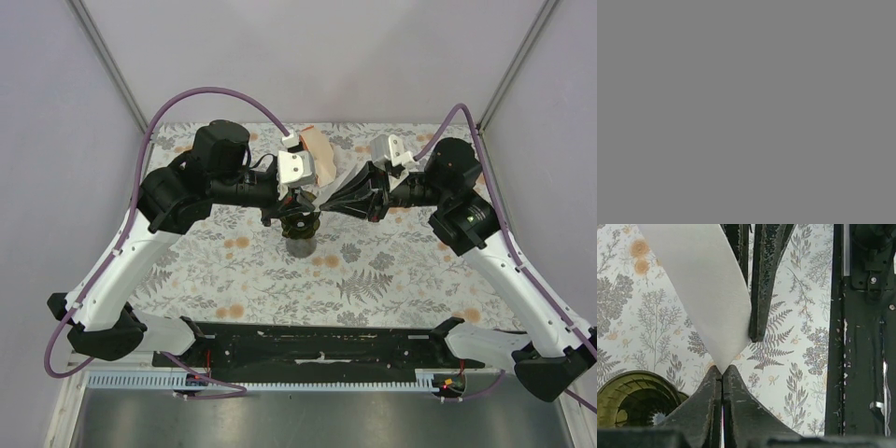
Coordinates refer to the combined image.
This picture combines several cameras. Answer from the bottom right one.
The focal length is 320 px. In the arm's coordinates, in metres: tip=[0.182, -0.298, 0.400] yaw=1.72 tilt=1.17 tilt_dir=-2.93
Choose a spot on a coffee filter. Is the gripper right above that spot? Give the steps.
Coffee filter: pixel (679, 231)
Going straight down, the gripper lands at: (722, 373)
Offset right in the picture ≈ -0.004 m
Offset up in the picture ≈ 0.037 m
Picture right, in the arm's axes = (cos(yaw), sin(yaw)) = (cos(1.72), sin(1.72)) = (-0.149, 0.989)
Picture up, in the arm's axes = (-sin(yaw), cos(yaw)) = (-0.989, -0.149)
Move = offset right * picture right + offset up * picture up = -0.004 * (-0.149, 0.989) + 0.037 * (-0.989, -0.149) = (-0.036, -0.009) m
Target = tip + move = (0.182, -0.298) + (-0.036, -0.009) = (0.146, -0.307) m
Length of the move = sqrt((-0.036)^2 + (-0.009)^2) = 0.037 m
Lined up (within 0.02 m)? 0.037 >= 0.02, so no
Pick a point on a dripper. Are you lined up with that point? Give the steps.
Dripper: pixel (632, 399)
Going straight down, the gripper lands at: (722, 373)
Offset right in the picture ≈ -0.143 m
Offset up in the picture ≈ 0.010 m, after correcting for the viewing angle (in raw pixels, the point is below the landing spot)
Picture right, in the arm's axes = (cos(yaw), sin(yaw)) = (cos(1.72), sin(1.72)) = (-0.149, 0.989)
Picture up, in the arm's axes = (-sin(yaw), cos(yaw)) = (-0.989, -0.149)
Move = offset right * picture right + offset up * picture up = -0.143 * (-0.149, 0.989) + 0.010 * (-0.989, -0.149) = (0.011, -0.143) m
Target = tip + move = (0.182, -0.298) + (0.011, -0.143) = (0.193, -0.441) m
Length of the move = sqrt(0.011^2 + (-0.143)^2) = 0.143 m
Lined up (within 0.02 m)? 0.143 >= 0.02, so no
